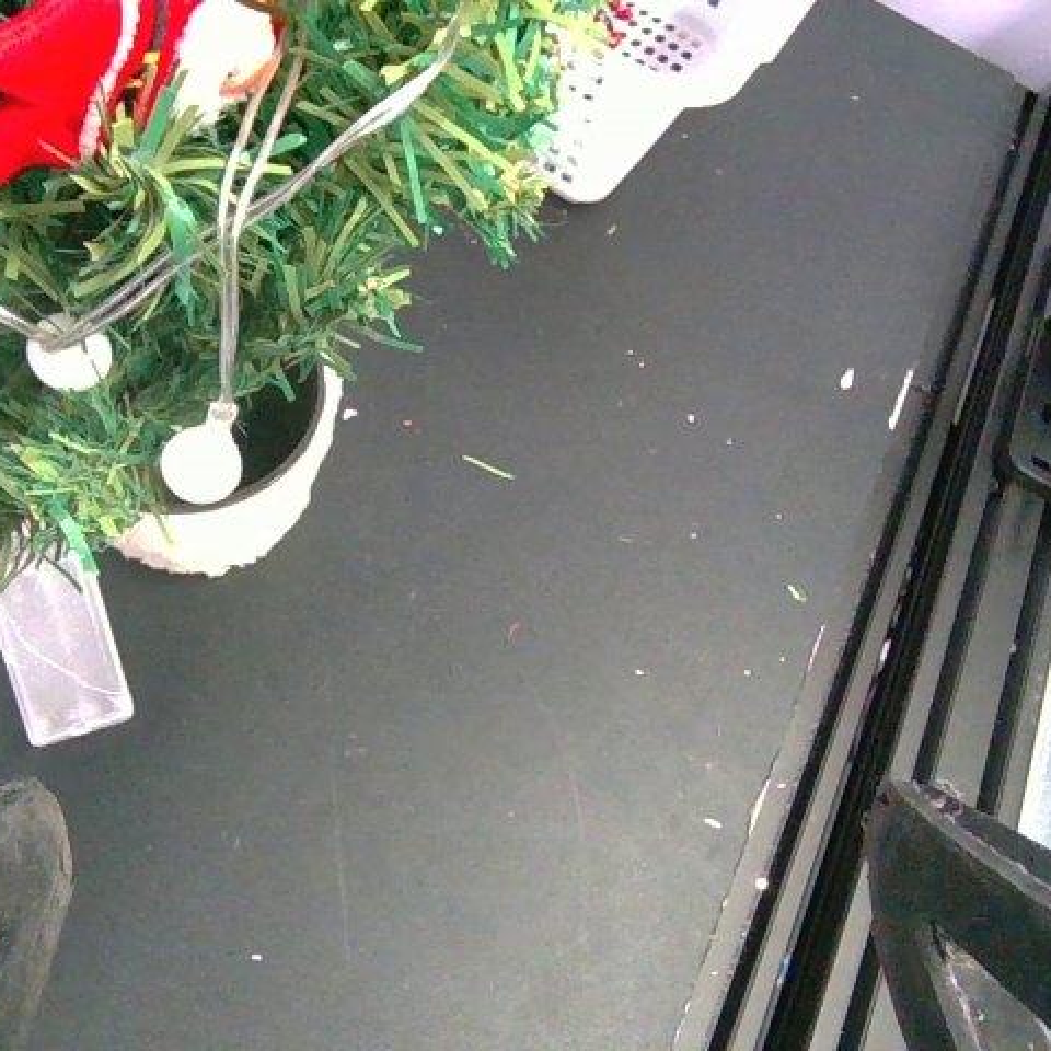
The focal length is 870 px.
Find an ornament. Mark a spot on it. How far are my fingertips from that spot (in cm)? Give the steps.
Where the fingertips would meet: at (472, 829), depth ≈ 9.6 cm
Ornament: at (204, 465), depth ≈ 17.0 cm
Ahead = object depth - fingertip depth = 17.0 - 9.6 = 7.4 cm
Right of the fingertips ≈ -5.2 cm
Down from the fingertips ≈ -4.6 cm
Total distance = sqrt(ahead^2 + right^2 + down^2) = sqrt(7.4^2 + (-5.2)^2 + (-4.6)^2) = 10.1 cm
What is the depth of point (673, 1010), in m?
0.297
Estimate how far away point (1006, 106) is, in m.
0.574
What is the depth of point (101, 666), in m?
0.289
